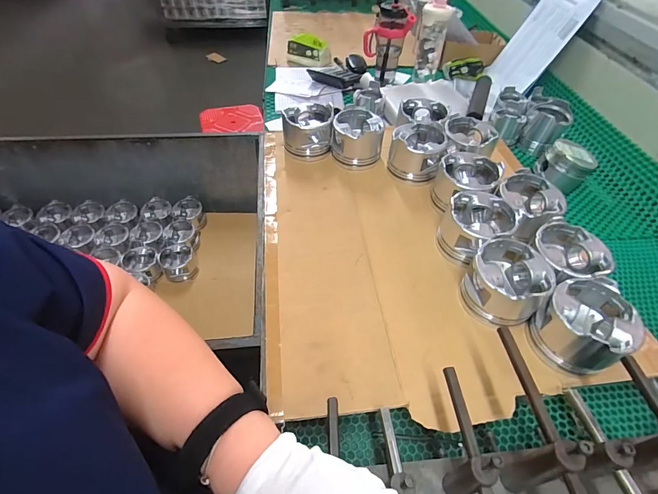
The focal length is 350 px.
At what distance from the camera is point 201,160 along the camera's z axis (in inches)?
50.40

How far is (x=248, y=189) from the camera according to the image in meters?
1.41

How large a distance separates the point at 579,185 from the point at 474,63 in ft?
1.96

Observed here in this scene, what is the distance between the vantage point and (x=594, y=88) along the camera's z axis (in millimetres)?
1030

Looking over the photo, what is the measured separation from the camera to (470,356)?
1.560 feet

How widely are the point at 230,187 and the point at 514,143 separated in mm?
1003

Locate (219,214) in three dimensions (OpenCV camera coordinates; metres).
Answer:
(-0.439, -0.129, 1.406)

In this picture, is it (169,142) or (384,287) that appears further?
(169,142)

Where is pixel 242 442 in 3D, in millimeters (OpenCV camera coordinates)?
(-65, 147, 264)

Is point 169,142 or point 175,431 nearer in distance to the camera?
point 175,431

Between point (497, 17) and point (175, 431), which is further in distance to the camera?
point (497, 17)

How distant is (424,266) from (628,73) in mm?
893

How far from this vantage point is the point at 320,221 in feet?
2.08

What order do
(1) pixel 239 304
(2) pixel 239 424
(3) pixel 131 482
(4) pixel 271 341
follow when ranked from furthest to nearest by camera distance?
(1) pixel 239 304, (4) pixel 271 341, (2) pixel 239 424, (3) pixel 131 482

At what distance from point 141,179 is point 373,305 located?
1130mm

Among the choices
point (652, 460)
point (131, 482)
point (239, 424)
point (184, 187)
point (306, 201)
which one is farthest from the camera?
point (184, 187)

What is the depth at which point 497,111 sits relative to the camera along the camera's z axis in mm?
1012

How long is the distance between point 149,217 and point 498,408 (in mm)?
1235

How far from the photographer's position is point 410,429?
0.50 m

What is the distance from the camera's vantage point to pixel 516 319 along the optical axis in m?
0.48

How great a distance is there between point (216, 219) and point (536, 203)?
1109mm

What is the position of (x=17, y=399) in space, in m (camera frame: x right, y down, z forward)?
(-0.147, 0.072, 0.166)

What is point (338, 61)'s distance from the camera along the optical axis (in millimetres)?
1363
